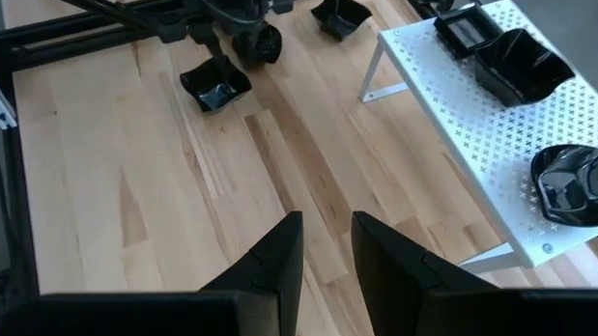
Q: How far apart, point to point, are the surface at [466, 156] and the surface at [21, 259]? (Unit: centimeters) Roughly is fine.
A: Approx. 55 centimeters
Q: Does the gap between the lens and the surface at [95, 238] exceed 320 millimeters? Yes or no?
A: Yes
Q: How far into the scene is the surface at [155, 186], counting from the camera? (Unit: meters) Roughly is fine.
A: Approx. 0.45 meters
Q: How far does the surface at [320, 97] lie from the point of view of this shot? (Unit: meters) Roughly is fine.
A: Approx. 0.53 meters
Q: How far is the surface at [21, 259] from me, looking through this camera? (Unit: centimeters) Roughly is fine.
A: Approx. 40 centimeters
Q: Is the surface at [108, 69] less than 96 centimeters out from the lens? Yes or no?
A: Yes
